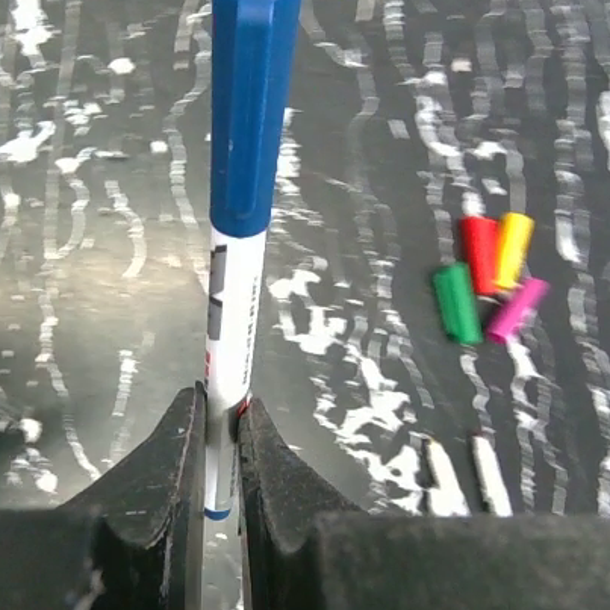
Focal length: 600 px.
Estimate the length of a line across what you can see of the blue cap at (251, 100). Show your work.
Physical size: about 1.1 cm
Edge pixels: (213, 100), (285, 101)
Size in the image = sqrt((285 - 213)^2 + (101 - 100)^2) = 72 px
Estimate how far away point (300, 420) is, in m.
0.28
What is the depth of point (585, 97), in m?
0.36
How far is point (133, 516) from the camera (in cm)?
7.5
